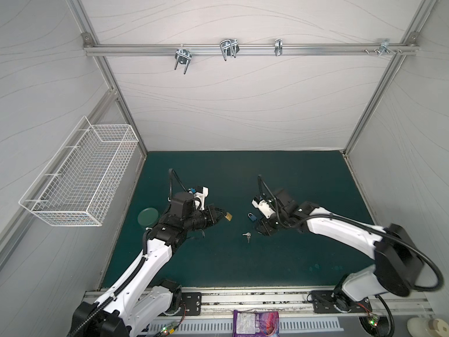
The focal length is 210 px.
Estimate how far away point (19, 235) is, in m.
0.518
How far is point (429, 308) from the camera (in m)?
0.755
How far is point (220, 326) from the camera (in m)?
0.715
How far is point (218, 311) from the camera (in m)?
0.743
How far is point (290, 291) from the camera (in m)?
0.790
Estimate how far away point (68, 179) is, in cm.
66.7
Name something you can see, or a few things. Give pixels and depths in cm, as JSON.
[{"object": "metal ring clamp", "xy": [278, 50], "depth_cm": 79.7}, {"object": "aluminium top rail", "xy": [91, 50], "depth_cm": 78.9}, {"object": "white cable duct", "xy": [156, 328], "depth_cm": 70.9}, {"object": "white wire basket", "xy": [79, 186], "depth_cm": 69.8}, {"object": "purple snack bag", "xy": [249, 328], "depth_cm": 68.8}]
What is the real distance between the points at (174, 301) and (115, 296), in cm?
28.2
